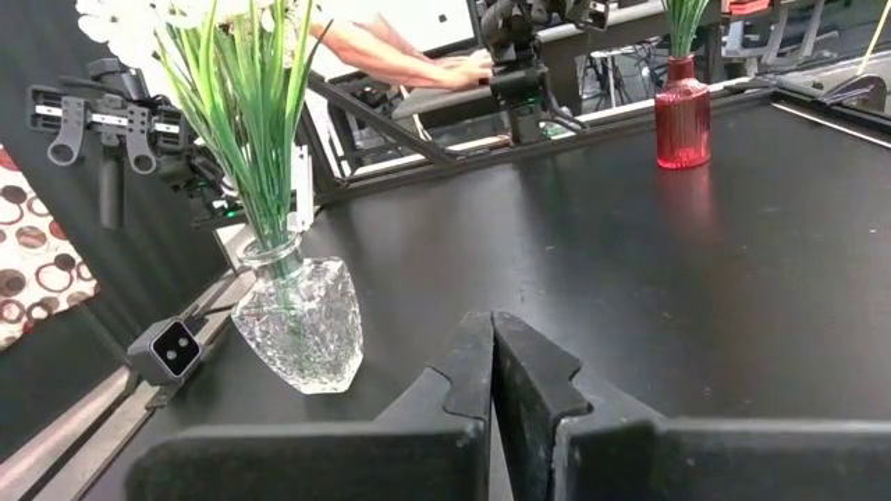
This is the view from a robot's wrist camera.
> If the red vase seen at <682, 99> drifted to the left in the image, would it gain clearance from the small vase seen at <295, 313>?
No
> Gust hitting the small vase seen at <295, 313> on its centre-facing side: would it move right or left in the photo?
Left
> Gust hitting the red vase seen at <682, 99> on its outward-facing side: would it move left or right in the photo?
Left
